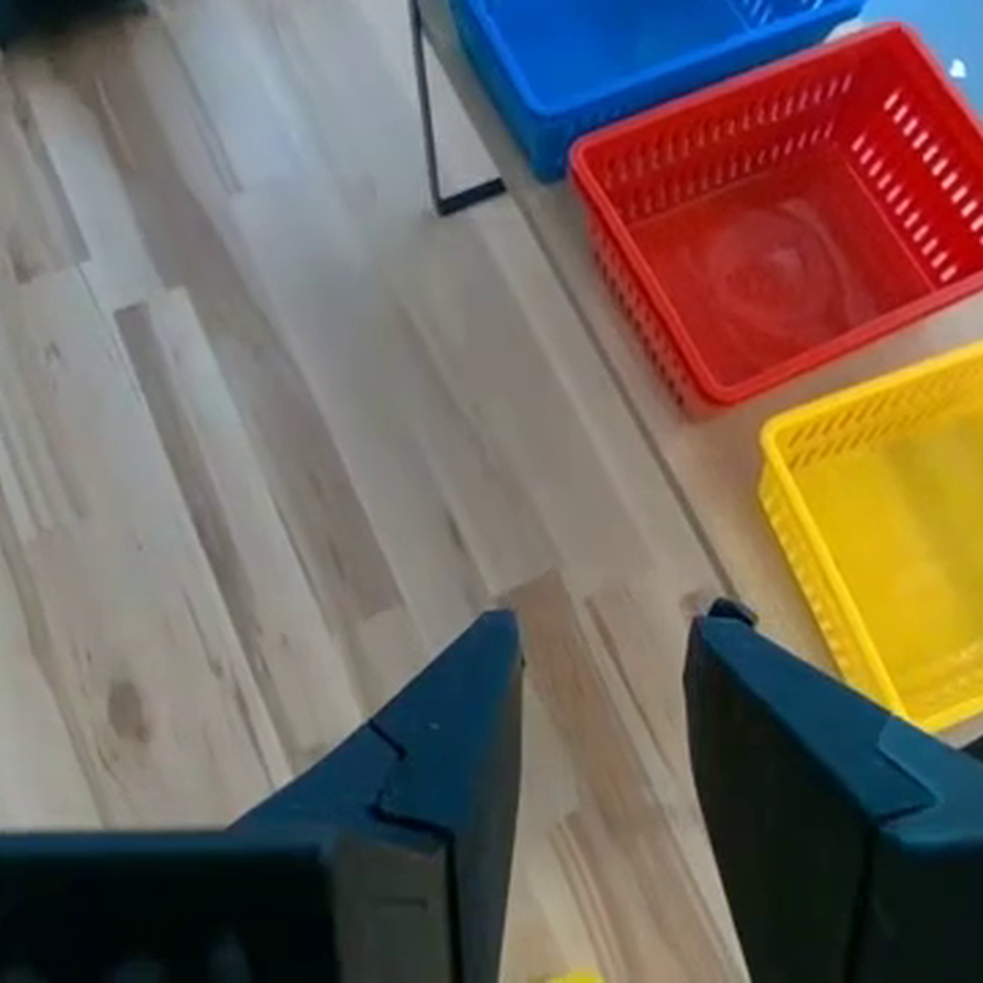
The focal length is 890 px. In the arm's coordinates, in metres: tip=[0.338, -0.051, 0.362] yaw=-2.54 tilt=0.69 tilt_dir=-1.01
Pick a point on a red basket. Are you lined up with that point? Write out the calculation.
Red basket: pixel (809, 200)
Where the gripper would land if lowered vertically: (523, 760)
Error right in the image ≈ 0.124 m
Error up in the image ≈ 0.235 m
Image right, in the arm's axes = (cos(yaw), sin(yaw)) = (cos(-2.54), sin(-2.54)) = (-0.824, -0.566)
Image up, in the arm's axes = (-sin(yaw), cos(yaw)) = (0.566, -0.824)
Move = error right × image right + error up × image up = 0.124 × (-0.824, -0.566) + 0.235 × (0.566, -0.824) = (0.031, -0.264) m
Target = tip + move = (0.338, -0.051) + (0.031, -0.264) = (0.369, -0.315) m
Distance to move = √(0.031² + (-0.264)²) = 0.266 m
Lined up (within 0.02 m)? 0.266 ≥ 0.02, so no
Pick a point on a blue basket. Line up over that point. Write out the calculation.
Blue basket: pixel (582, 64)
Where the gripper would land if lowered vertically: (523, 760)
Error right in the image ≈ 0.023 m
Error up in the image ≈ 0.307 m
Image right, in the arm's axes = (cos(yaw), sin(yaw)) = (cos(-2.54), sin(-2.54)) = (-0.824, -0.566)
Image up, in the arm's axes = (-sin(yaw), cos(yaw)) = (0.566, -0.824)
Move = error right × image right + error up × image up = 0.023 × (-0.824, -0.566) + 0.307 × (0.566, -0.824) = (0.155, -0.266) m
Target = tip + move = (0.338, -0.051) + (0.155, -0.266) = (0.493, -0.317) m
Distance to move = √(0.155² + (-0.266)²) = 0.308 m
Lined up before moving (within 0.02 m)? 0.308 ≥ 0.02, so no
